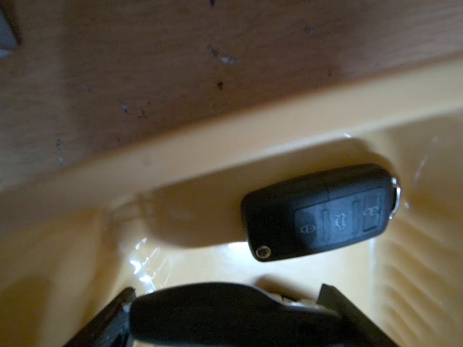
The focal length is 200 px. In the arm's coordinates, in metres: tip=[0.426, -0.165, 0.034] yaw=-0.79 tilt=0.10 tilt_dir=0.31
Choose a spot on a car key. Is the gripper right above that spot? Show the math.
Car key: at (235, 314)
Spot straight below the gripper: (223, 262)
Gap right in the image ≈ 0.002 m
Gap up in the image ≈ 0.018 m, after correcting for the viewing angle (in raw pixels, the point is below the landing spot)
Image right, in the arm's axes = (cos(yaw), sin(yaw)) = (cos(-0.79), sin(-0.79)) = (0.704, -0.710)
Image up, in the arm's axes = (-sin(yaw), cos(yaw)) = (0.710, 0.704)
Move = gap right × image right + gap up × image up = 0.002 × (0.704, -0.710) + 0.018 × (0.710, 0.704) = (0.014, 0.011) m
New position = tip + move = (0.426, -0.165) + (0.014, 0.011) = (0.440, -0.154) m
Distance to move = √(0.014² + 0.011²) = 0.018 m
Lined up (within 0.02 m)? 0.018 < 0.02, so yes
